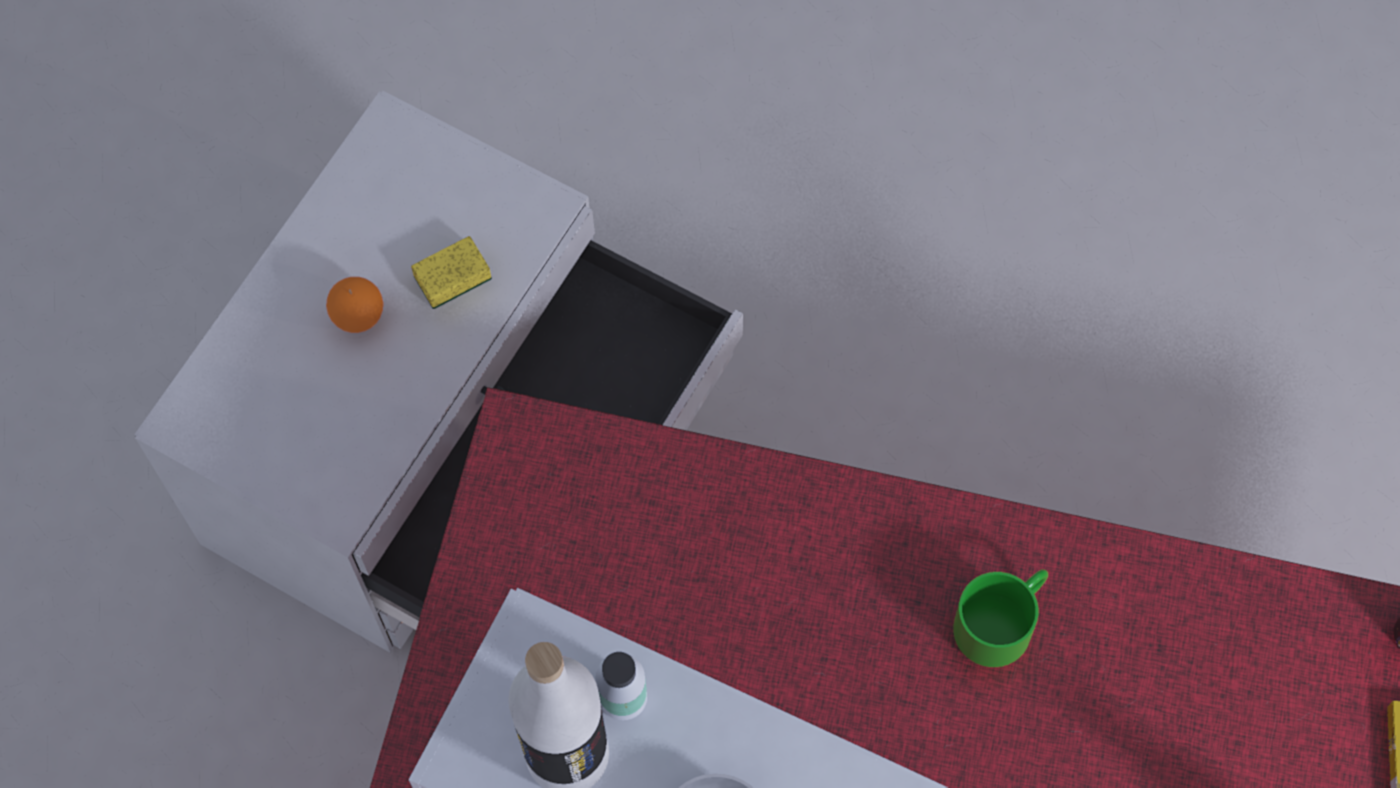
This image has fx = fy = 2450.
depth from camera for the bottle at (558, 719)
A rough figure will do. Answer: 2.0 metres
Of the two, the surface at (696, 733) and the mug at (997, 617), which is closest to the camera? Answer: the surface at (696, 733)
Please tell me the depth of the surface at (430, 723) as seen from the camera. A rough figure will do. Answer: 2.7 metres
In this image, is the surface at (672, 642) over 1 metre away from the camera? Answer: yes
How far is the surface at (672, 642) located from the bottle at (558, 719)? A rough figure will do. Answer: 0.7 metres
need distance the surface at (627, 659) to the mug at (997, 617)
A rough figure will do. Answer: 0.7 metres
